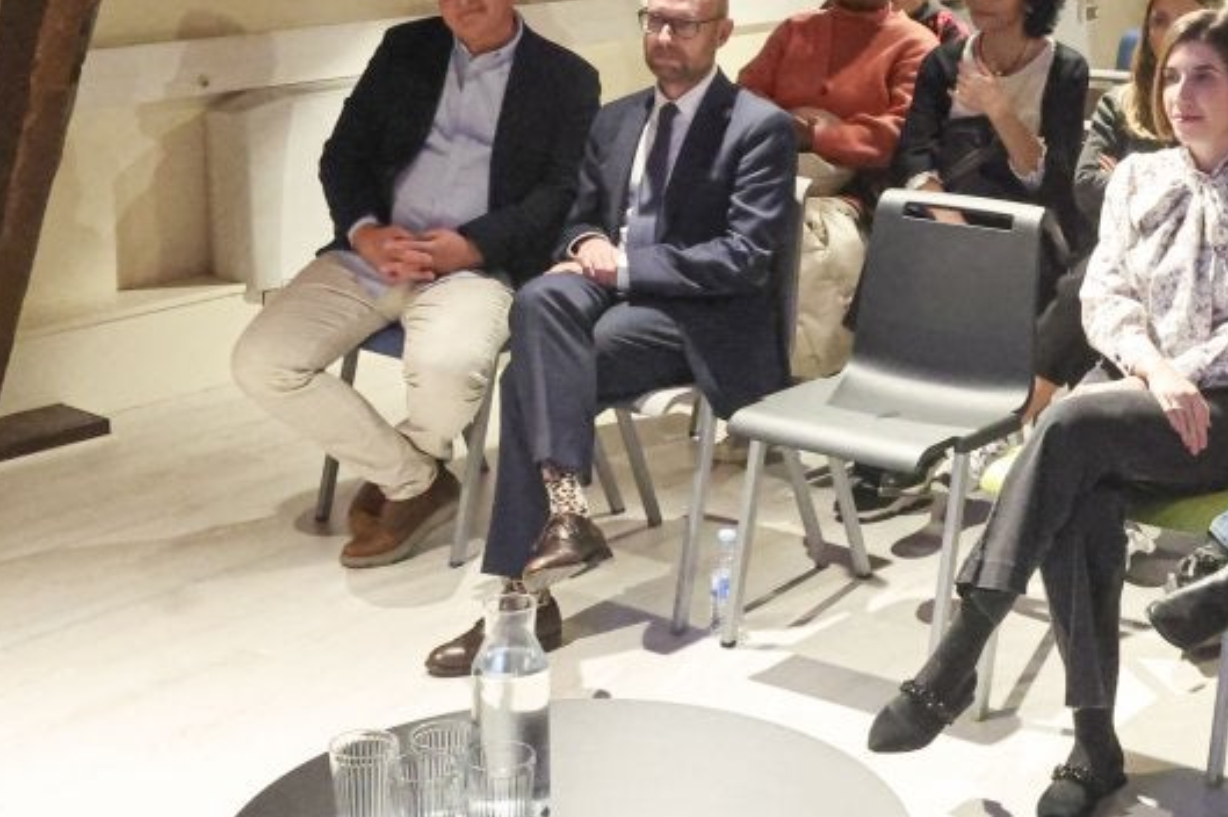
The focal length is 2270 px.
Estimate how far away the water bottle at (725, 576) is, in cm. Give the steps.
Edge pixels: (725, 524), (723, 647)
Actual size ≈ 24.3 cm
Apparent size = √((725 - 723)² + (647 - 524)²) = 123 px
Distance from the camera = focal length · actual size / apparent size = 2270 · 24.3 / 123 = 448.5 cm
